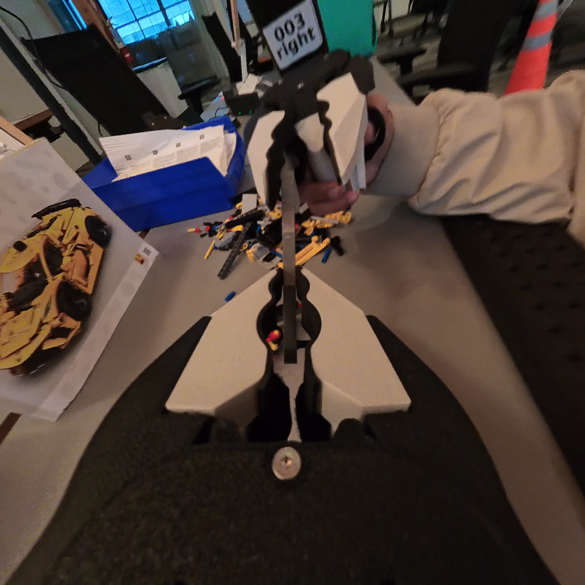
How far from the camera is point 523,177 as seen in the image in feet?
0.801

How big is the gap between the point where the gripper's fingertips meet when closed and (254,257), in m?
0.213

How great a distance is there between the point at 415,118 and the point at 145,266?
42.1 cm

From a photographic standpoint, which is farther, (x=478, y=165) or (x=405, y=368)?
(x=478, y=165)

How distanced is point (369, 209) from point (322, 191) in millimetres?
170

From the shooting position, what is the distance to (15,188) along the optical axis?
0.859 ft

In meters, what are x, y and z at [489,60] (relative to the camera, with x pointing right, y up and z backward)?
(0.621, 0.731, -0.774)

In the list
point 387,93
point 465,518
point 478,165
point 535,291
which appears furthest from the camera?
point 387,93

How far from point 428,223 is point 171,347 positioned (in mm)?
344

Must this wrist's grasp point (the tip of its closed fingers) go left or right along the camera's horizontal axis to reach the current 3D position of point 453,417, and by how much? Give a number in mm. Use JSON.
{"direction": "right", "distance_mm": 41}

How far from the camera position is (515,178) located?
247mm

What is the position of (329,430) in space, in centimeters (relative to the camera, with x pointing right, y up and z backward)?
(2.9, -11.0, -19.6)

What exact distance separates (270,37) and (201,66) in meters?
6.642

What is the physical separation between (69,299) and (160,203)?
0.776ft

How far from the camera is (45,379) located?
0.255m

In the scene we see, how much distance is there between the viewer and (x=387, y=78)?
30.43 inches

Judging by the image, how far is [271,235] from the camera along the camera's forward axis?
1.119ft

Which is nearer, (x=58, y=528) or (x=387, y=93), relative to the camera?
(x=58, y=528)

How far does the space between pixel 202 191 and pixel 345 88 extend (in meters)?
0.344

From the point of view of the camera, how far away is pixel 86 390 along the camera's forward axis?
0.923 feet

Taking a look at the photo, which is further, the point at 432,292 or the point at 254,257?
the point at 254,257

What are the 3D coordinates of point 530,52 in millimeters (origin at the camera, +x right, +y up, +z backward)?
(1322, 1329, -1361)

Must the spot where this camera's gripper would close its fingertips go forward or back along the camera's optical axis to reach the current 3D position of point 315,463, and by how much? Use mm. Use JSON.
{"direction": "back", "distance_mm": 103}

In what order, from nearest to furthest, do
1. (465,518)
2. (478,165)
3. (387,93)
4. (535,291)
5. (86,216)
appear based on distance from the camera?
(465,518), (535,291), (478,165), (86,216), (387,93)

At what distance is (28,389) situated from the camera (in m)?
0.241

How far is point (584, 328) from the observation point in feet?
0.602

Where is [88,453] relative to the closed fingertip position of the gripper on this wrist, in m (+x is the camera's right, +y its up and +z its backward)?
(-0.045, -0.050, 0.098)
